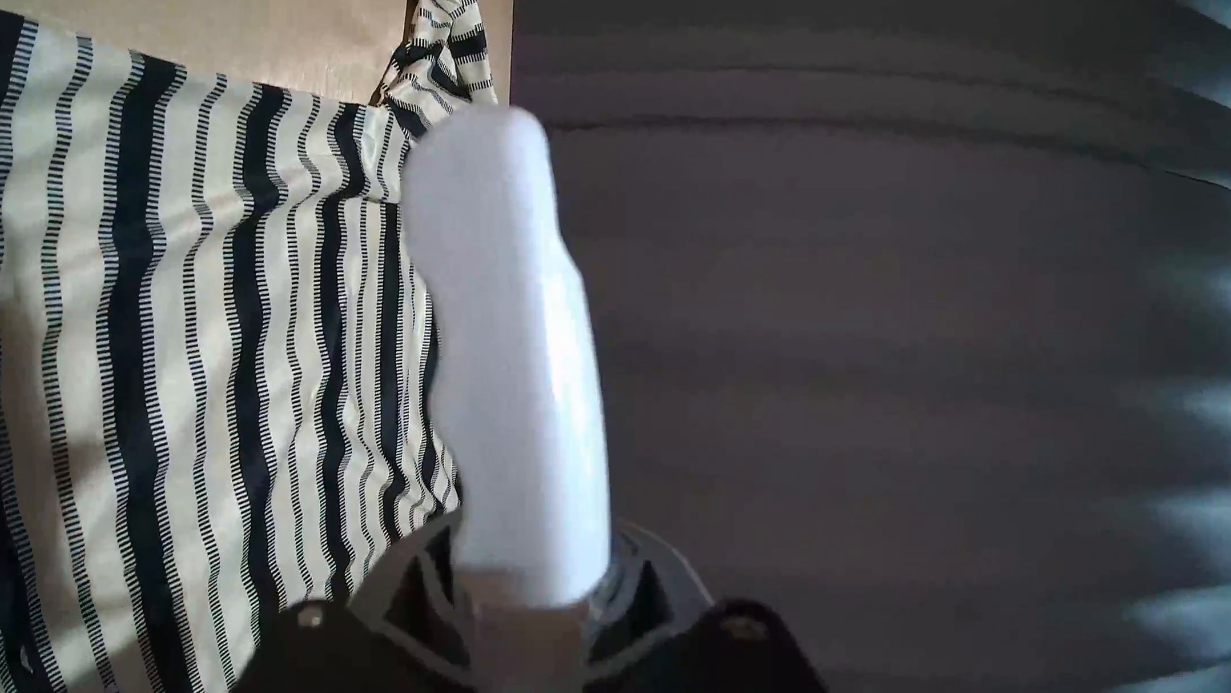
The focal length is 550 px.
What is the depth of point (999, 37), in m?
0.80
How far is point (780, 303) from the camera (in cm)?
99.5
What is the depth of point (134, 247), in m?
0.17
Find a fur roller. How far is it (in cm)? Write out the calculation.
Position in the image: (517, 344)
Opposite edges: (459, 471), (606, 450)
Apparent size = sqrt((606 - 459)**2 + (471 - 450)**2) = 148 px
True size ~ 2.3 cm
Distance from the camera = focal length * true size / apparent size = 550 * 2.3 / 148 = 8.5 cm
